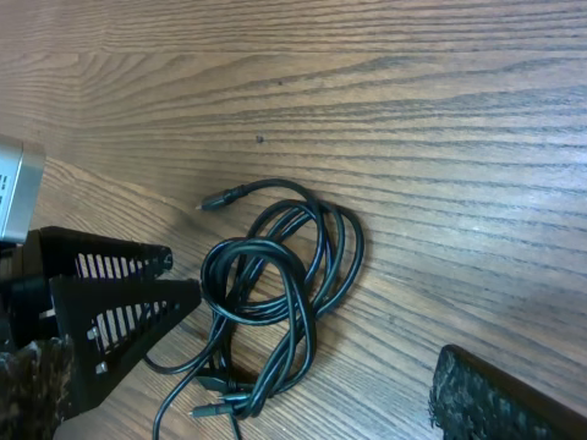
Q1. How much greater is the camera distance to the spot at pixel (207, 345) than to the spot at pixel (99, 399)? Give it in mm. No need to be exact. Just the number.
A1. 89

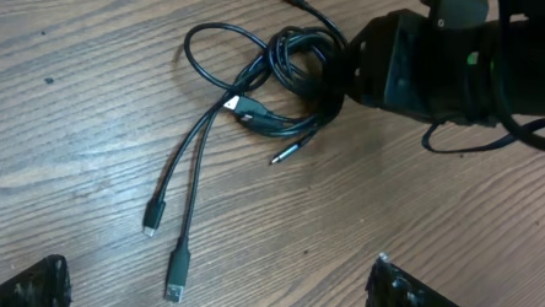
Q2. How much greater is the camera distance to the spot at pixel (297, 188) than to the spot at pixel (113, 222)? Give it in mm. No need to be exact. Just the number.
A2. 80

